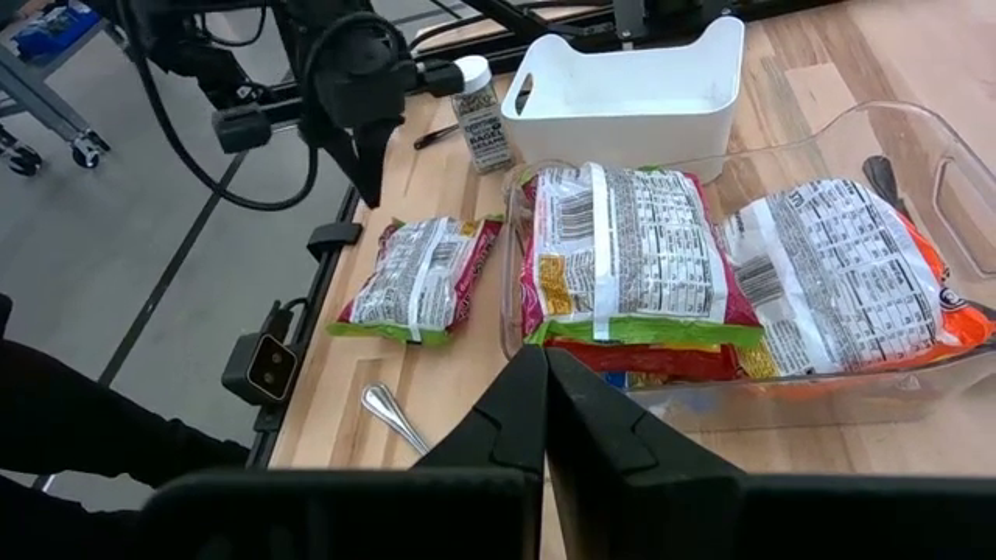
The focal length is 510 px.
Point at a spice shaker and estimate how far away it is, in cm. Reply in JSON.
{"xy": [475, 103], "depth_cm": 44.5}
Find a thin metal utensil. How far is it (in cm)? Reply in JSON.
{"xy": [378, 402], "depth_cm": 39.4}
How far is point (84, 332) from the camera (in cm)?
200.4
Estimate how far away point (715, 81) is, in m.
0.477
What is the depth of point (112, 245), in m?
2.339
